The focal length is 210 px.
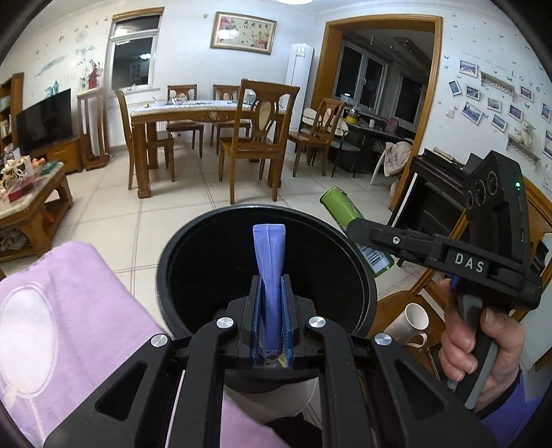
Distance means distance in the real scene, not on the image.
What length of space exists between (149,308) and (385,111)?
5.552 metres

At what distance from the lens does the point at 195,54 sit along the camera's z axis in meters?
2.310

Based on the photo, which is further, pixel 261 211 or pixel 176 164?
pixel 176 164

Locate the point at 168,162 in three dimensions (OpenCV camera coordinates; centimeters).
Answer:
(-126.9, -84.1, 234.0)

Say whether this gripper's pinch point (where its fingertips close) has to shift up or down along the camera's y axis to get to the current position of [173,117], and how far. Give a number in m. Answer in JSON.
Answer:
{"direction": "up", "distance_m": 0.938}

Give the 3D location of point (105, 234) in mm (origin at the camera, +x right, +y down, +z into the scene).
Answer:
(-1286, 26, 1297)

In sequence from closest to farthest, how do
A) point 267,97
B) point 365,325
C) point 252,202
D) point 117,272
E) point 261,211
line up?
point 365,325 → point 261,211 → point 117,272 → point 267,97 → point 252,202

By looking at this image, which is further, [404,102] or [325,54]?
[404,102]

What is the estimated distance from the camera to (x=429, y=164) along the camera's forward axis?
50.00 inches

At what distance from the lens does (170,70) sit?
2323mm

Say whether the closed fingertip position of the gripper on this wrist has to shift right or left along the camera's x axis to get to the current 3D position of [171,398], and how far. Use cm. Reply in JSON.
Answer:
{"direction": "left", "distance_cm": 3.5}

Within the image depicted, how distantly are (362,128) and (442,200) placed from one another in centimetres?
192.3

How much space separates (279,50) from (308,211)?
9.842 feet

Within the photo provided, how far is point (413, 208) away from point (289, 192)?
1285 mm

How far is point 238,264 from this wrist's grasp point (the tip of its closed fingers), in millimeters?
255

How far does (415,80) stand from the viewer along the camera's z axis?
315.6cm

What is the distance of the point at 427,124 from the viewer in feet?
4.640

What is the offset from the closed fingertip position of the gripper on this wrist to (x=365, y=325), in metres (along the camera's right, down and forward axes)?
(0.108, 0.072, 0.079)

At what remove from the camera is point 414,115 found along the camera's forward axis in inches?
142.38

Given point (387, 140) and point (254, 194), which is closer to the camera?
point (254, 194)

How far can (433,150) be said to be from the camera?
52.55 inches

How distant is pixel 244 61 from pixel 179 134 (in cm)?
165.0

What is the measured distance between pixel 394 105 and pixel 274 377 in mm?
5529

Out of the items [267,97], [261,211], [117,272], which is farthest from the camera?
[267,97]

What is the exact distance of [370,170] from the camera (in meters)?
3.365

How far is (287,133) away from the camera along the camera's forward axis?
1.721 meters

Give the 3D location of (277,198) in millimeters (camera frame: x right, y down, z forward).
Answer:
(70, -317, 2101)
